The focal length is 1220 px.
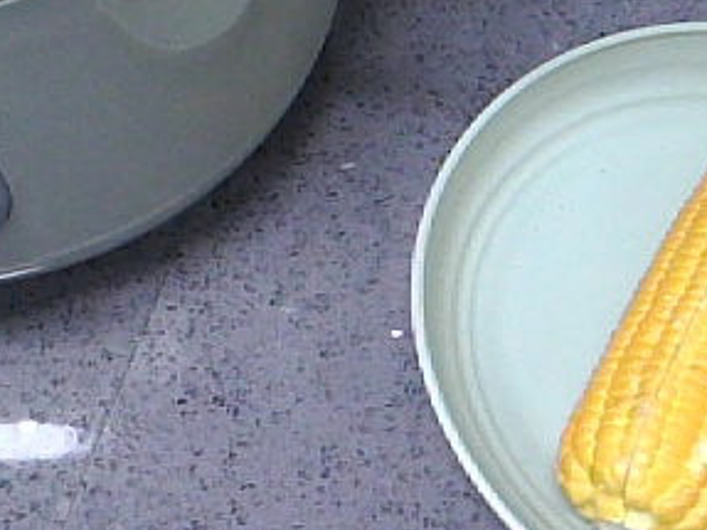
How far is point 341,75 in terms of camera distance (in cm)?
41.5

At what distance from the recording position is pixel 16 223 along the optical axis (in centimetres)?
31.2

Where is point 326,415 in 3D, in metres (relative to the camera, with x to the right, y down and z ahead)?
(-0.008, 0.045, 0.359)

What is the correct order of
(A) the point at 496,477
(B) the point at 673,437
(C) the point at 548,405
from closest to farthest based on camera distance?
1. (B) the point at 673,437
2. (A) the point at 496,477
3. (C) the point at 548,405

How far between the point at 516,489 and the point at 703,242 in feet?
0.28

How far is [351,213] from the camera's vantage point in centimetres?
39.1

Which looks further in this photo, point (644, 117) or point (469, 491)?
point (644, 117)

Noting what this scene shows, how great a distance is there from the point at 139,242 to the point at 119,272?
12 millimetres

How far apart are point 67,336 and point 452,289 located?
0.382ft

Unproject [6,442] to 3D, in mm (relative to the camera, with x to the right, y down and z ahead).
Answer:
(-101, 52, 349)

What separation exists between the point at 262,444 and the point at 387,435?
37 millimetres

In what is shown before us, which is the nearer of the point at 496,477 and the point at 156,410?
the point at 496,477

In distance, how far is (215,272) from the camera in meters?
0.38

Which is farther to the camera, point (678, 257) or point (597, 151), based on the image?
point (597, 151)

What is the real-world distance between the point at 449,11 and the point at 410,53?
2.3cm

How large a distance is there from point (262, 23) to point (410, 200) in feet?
0.30

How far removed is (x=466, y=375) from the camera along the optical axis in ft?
1.15

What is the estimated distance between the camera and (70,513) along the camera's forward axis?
341 mm

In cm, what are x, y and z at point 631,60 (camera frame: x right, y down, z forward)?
(8.9, -6.5, 39.5)

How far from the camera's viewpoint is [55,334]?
1.201 feet

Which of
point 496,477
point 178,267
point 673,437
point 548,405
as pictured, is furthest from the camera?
point 178,267

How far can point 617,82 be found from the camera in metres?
0.40

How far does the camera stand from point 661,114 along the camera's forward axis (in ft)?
1.31
